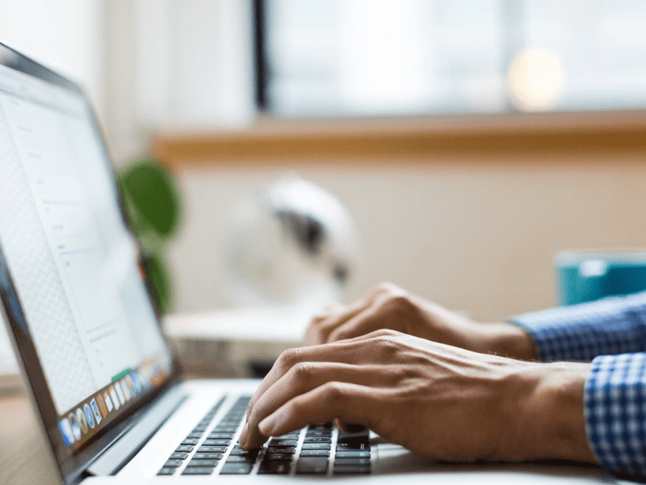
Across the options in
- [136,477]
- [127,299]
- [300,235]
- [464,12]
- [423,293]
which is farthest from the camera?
[464,12]

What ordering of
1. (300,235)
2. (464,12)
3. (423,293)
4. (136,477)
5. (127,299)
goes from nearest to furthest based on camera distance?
(136,477) → (127,299) → (300,235) → (423,293) → (464,12)

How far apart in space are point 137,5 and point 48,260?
3.91 feet

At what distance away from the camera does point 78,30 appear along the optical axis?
1.37 metres

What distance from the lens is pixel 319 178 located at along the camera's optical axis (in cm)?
141

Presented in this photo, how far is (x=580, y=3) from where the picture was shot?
1.63 metres

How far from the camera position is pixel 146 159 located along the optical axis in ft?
3.81

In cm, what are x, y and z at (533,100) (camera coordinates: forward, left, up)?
(159, -50, 34)

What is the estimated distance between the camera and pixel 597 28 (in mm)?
1639

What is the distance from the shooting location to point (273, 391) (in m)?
0.41

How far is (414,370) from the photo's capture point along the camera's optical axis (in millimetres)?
428

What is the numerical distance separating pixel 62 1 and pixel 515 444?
49.7 inches

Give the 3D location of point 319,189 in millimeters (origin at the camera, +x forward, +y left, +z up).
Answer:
(1390, 8, 111)

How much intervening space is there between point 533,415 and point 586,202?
1038mm

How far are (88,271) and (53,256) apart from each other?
0.07m

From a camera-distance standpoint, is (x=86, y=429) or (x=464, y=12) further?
(x=464, y=12)

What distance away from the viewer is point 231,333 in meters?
0.80

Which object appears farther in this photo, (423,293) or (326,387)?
(423,293)

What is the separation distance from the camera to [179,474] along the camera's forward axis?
377mm

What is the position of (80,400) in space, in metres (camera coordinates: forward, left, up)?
(0.41, 0.15, -0.10)

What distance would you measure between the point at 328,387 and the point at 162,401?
243 mm

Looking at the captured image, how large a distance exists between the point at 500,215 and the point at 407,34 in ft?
1.61

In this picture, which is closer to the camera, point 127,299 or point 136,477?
point 136,477
